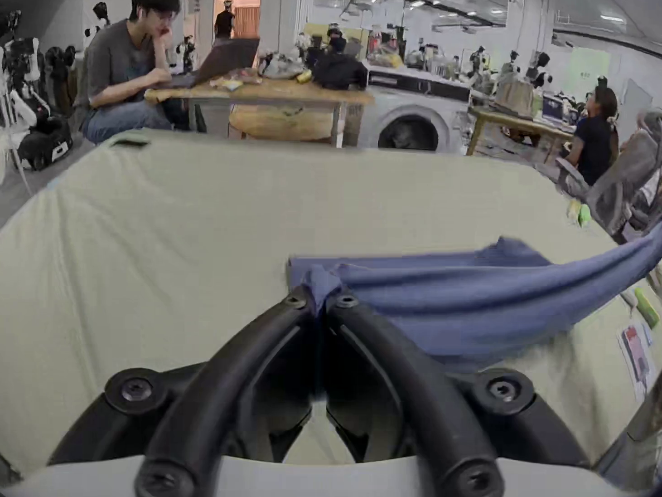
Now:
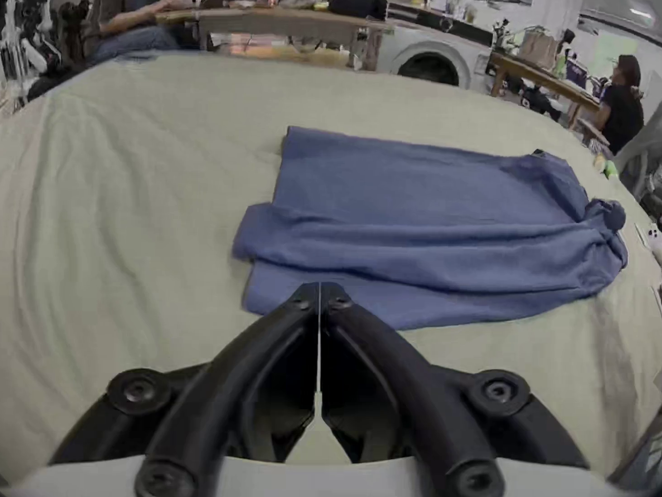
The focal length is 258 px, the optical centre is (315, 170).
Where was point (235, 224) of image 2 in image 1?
hidden
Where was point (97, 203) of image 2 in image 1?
[150, 341]
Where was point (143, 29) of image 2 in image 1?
[133, 105]
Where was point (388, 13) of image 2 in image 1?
[369, 81]
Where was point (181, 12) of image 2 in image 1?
[170, 91]
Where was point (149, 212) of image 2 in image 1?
[197, 349]
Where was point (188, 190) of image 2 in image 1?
[221, 328]
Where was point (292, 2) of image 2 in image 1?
[275, 73]
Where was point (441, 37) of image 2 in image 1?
[420, 100]
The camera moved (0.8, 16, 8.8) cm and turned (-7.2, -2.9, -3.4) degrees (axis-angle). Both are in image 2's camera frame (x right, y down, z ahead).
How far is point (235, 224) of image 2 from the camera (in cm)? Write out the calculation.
Match in image 1: hidden, so can't triangulate
Depth by eye ≈ 23.9 cm
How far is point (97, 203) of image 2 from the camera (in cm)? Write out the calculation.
Match in image 1: (150, 341)
Lens distortion: too large to triangulate
Depth by eye ≈ 22.2 cm
